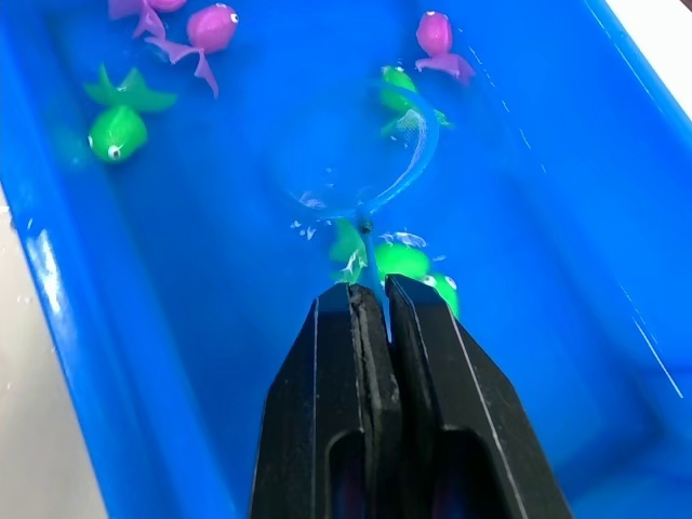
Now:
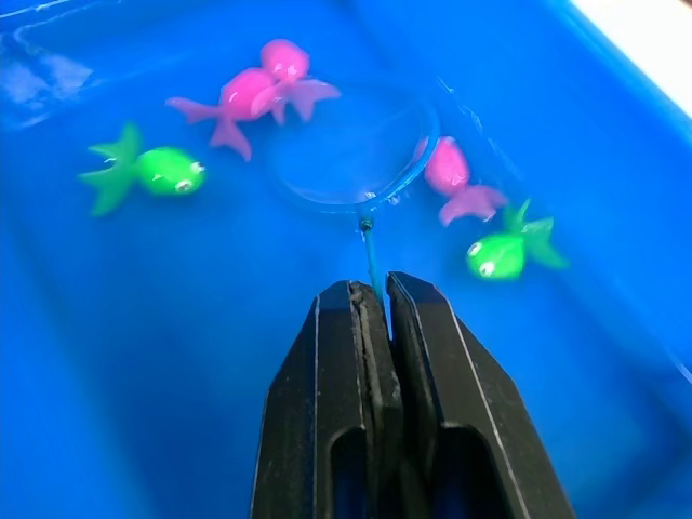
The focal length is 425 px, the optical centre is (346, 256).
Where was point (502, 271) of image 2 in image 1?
moved
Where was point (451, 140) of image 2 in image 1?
moved
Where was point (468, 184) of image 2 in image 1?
moved
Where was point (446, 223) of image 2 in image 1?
moved
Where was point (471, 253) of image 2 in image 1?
moved
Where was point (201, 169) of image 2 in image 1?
moved
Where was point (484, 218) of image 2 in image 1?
moved
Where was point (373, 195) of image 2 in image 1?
moved
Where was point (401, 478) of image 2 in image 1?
on the gripper
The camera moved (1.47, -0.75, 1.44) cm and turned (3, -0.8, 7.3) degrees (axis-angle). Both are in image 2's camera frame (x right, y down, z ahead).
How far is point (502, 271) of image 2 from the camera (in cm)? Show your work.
Match in image 1: it moved, so can't triangulate
Depth by eye ≈ 14.2 cm
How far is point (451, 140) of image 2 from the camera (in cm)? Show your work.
Match in image 1: it moved, so can't triangulate
Depth by eye ≈ 16.1 cm
